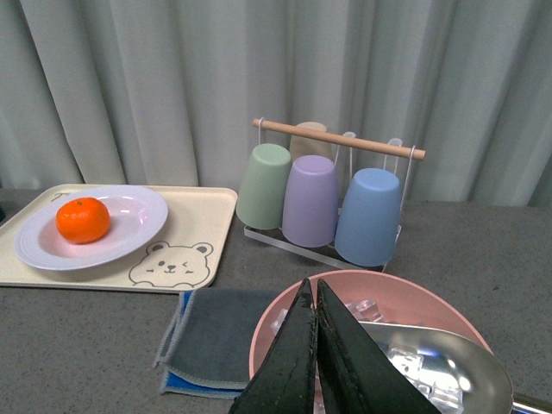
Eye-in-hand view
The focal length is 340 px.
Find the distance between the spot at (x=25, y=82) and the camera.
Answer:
Roughly 57.0 cm from the viewpoint.
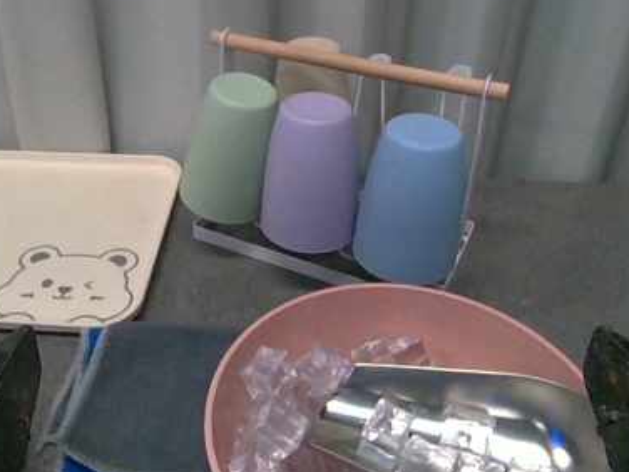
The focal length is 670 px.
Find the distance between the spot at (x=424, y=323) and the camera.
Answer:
Roughly 41.7 cm from the viewpoint.
